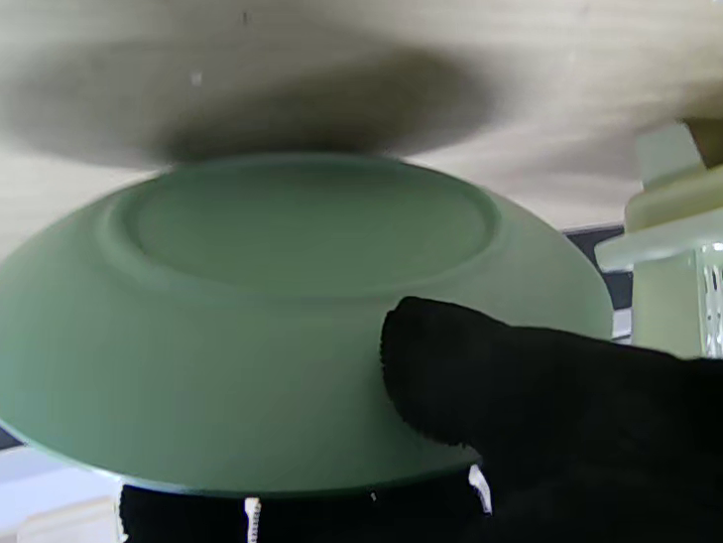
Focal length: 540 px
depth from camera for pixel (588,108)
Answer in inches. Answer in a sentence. The distance between the lens and pixel (588,108) is 8.6 inches.
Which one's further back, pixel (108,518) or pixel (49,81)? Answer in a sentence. Looking at pixel (108,518) and pixel (49,81), the one further back is pixel (108,518).
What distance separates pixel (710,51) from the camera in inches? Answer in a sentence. In this image, the depth of pixel (710,51) is roughly 7.2 inches.
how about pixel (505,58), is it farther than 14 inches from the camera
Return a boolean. False
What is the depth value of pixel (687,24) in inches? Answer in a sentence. The distance between the lens and pixel (687,24) is 6.5 inches.
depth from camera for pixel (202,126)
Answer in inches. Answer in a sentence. From the lens, pixel (202,126) is about 7.4 inches away.
